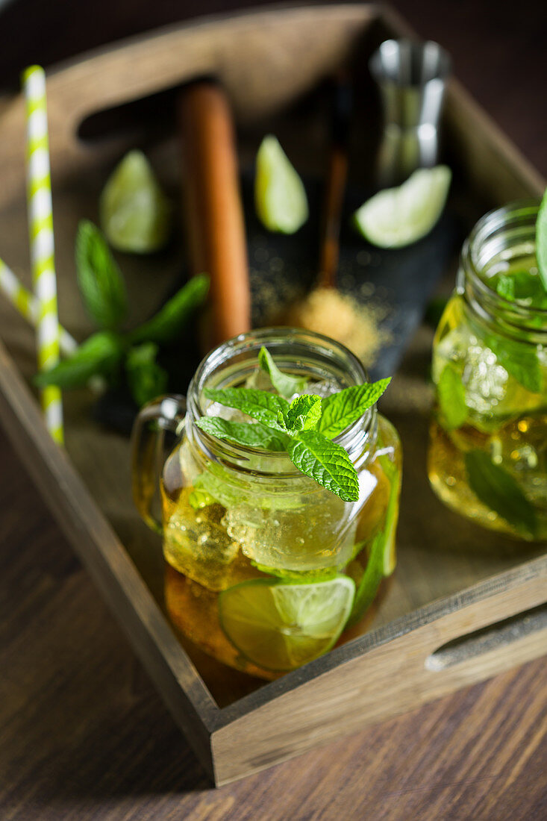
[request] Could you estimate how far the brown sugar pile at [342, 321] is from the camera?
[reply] 65.4 centimeters.
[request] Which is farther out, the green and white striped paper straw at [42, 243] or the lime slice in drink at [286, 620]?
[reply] The green and white striped paper straw.
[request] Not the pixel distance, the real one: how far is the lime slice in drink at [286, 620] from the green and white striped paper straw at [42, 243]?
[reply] 23.3 centimeters.
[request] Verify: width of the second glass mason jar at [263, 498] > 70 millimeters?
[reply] Yes.
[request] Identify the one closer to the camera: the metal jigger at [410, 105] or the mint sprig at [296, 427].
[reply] The mint sprig.
